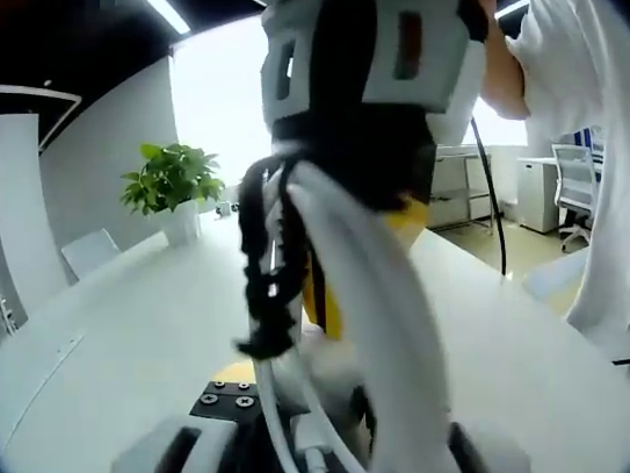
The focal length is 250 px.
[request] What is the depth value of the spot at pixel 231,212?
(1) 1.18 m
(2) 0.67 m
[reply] 1
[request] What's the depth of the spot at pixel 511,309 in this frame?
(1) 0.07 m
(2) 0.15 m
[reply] 2
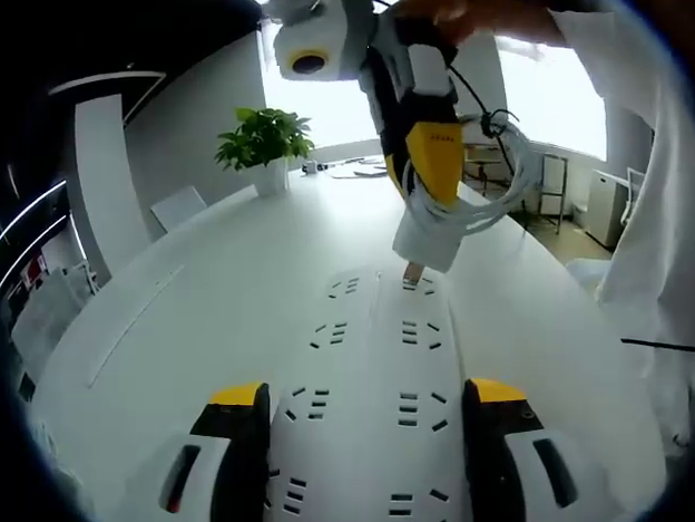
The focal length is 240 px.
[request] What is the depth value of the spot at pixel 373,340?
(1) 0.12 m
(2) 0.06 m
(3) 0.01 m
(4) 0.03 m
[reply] 1
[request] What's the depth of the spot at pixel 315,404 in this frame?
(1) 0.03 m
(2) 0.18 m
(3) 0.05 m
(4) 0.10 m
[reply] 4
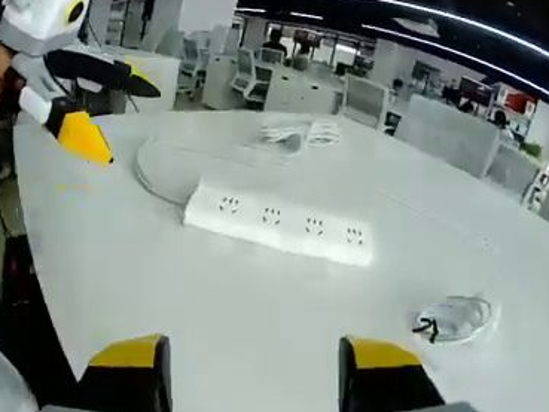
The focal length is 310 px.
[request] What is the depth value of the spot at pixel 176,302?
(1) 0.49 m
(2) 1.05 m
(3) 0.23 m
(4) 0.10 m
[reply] 3
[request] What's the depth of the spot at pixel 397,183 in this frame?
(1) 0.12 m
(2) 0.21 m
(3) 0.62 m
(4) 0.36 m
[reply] 3
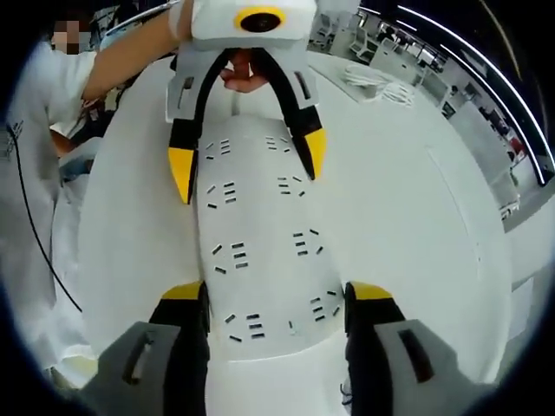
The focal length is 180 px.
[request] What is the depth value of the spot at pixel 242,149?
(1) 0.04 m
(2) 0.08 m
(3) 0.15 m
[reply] 3
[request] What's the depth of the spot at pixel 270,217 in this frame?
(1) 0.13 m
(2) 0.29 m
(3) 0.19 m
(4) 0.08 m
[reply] 1
